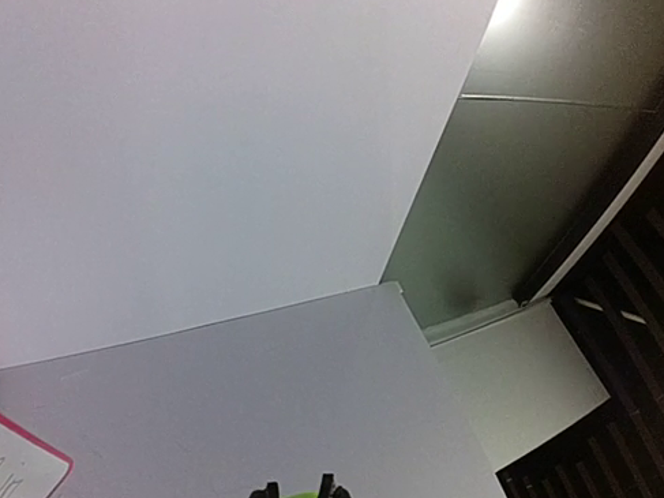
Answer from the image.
Between the spot at pixel (x=449, y=279) and the spot at pixel (x=548, y=476), the one more in the foreground is the spot at pixel (x=449, y=279).
Between the spot at pixel (x=454, y=212) and the spot at pixel (x=109, y=322), the one that lies farther from the camera is the spot at pixel (x=454, y=212).
The spot at pixel (x=586, y=48) lies at roughly 879 millimetres from the camera.
The segment joining the spot at pixel (x=454, y=212) and the spot at pixel (x=109, y=322) has a length of 866 millimetres.
